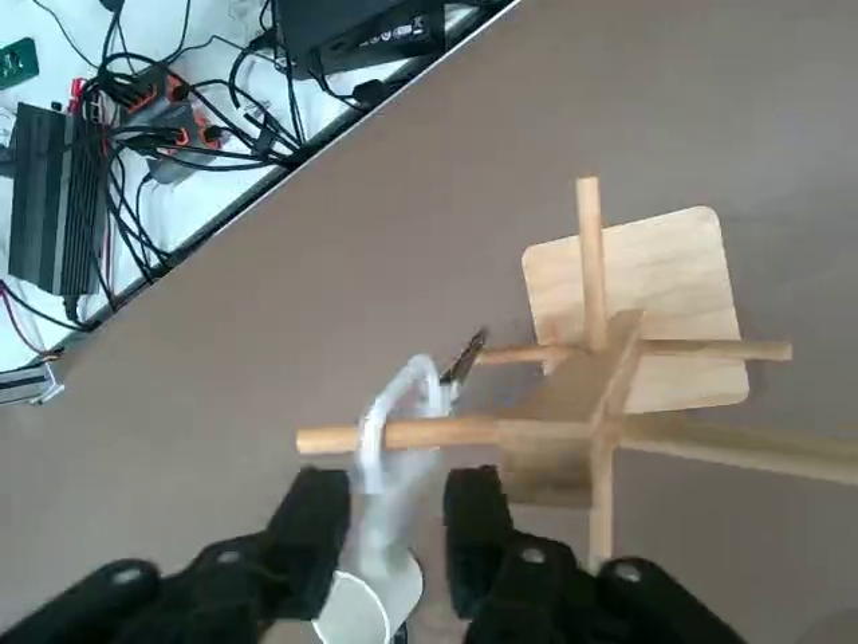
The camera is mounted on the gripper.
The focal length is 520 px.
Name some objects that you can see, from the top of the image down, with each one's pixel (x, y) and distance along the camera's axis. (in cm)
1. black power supply: [321, 38], 48.3 cm
2. black power supply: [58, 222], 69.7 cm
3. white mug: [362, 607], 56.7 cm

